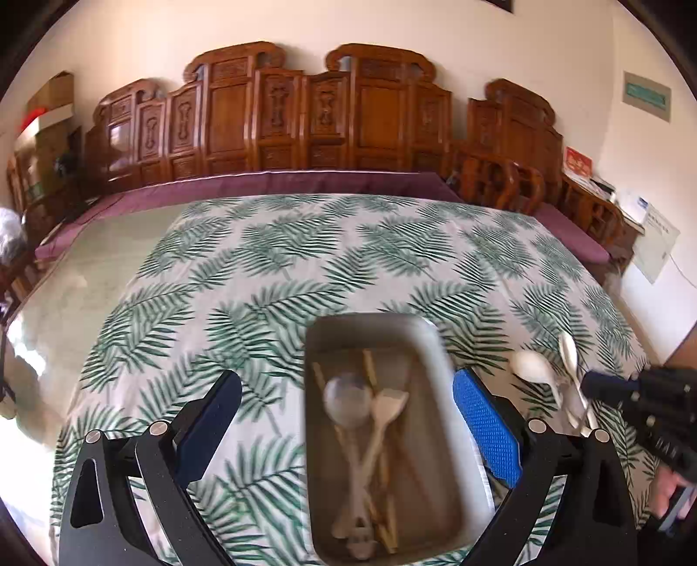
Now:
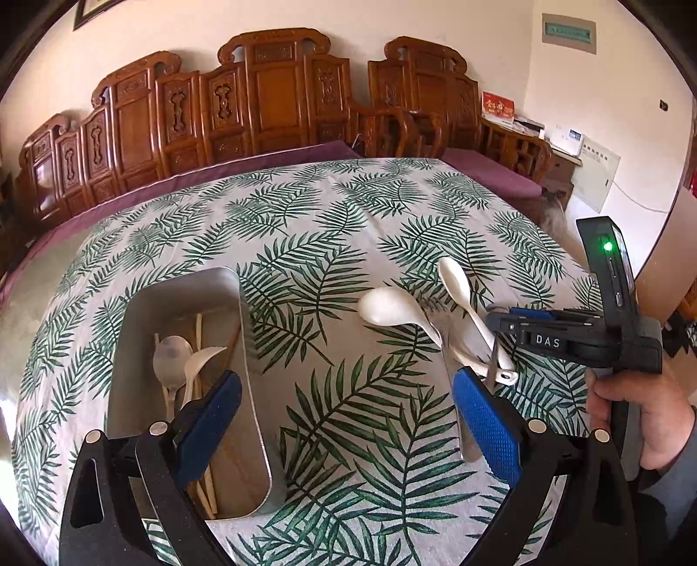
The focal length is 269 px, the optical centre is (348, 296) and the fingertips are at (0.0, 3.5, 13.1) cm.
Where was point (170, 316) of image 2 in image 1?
[335, 347]
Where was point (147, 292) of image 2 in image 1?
[326, 321]
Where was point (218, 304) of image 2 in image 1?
[386, 345]
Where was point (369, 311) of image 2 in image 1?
[524, 373]
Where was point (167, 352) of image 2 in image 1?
[350, 392]
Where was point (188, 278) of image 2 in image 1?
[373, 316]
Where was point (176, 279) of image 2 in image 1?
[352, 311]
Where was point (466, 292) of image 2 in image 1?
[575, 363]
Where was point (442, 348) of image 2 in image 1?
[560, 408]
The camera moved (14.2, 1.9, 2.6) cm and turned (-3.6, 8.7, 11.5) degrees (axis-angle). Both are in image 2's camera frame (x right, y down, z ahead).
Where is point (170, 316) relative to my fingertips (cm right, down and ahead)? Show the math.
In image 1: (335, 347)
Lens distortion: too large to triangulate
Depth by eye ≈ 23.6 cm
Right of the camera ≈ -18.5 cm
Down from the camera ≈ 2.1 cm
Offset = (right, down, depth) − fingertips = (-18.5, 2.1, 23.6) − (0.0, 3.5, 13.1) = (-18.5, -1.4, 10.5) cm
Would closing now pinch that exact spot? no
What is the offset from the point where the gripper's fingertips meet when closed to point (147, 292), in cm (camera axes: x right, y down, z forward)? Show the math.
In image 1: (326, 321)
Lens distortion: too large to triangulate
Depth by eye ≈ 20.7 cm
Right of the camera ≈ -19.5 cm
Down from the camera ≈ -0.3 cm
Offset = (right, down, depth) − fingertips = (-19.5, -0.3, 20.7) − (0.0, 3.5, 13.1) = (-19.5, -3.8, 7.6) cm
Would closing now pinch that exact spot? no
